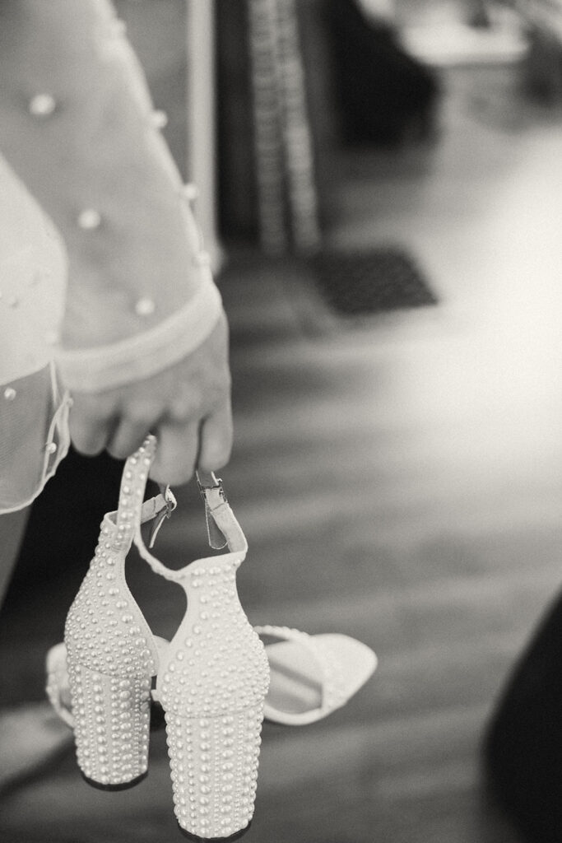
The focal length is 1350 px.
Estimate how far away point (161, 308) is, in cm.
77.8
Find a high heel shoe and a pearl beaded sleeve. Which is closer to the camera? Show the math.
High heel shoe: at (213, 686), depth ≈ 87.6 cm
Pearl beaded sleeve: at (143, 346), depth ≈ 77.2 cm
Compare the depths: 77.2 < 87.6
Answer: pearl beaded sleeve
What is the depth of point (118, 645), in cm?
91.1
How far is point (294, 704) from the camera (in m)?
1.011
